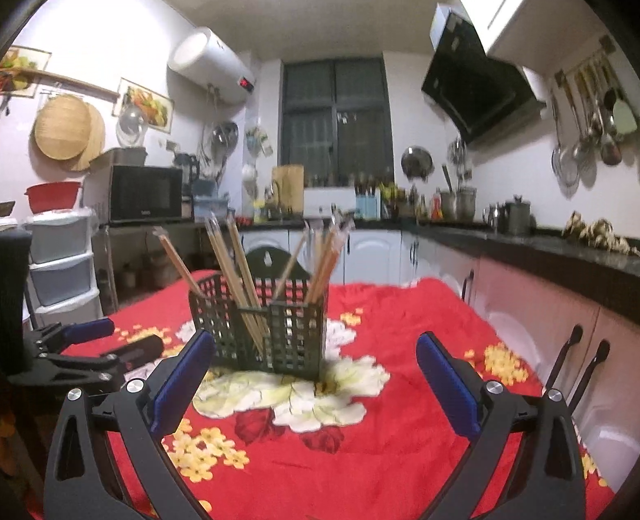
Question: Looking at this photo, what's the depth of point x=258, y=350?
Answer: 306 mm

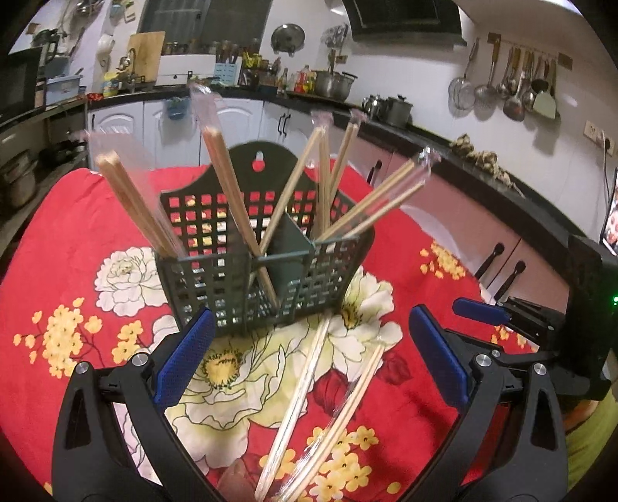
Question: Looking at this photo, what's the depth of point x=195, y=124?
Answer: 1290 mm

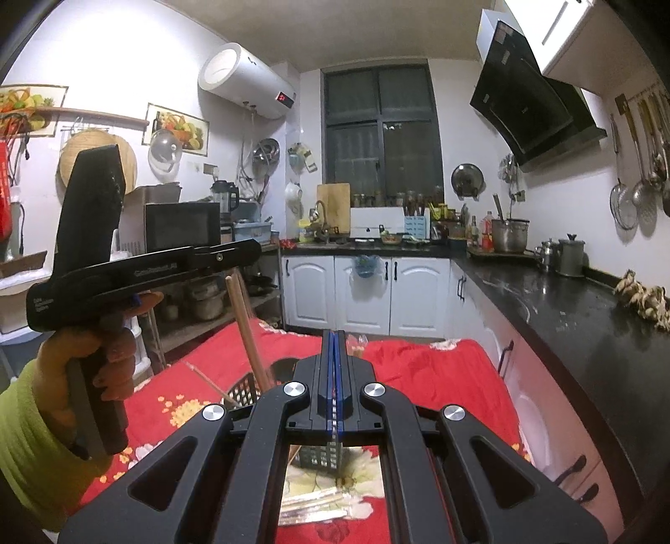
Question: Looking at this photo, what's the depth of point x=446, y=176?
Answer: 1999 mm

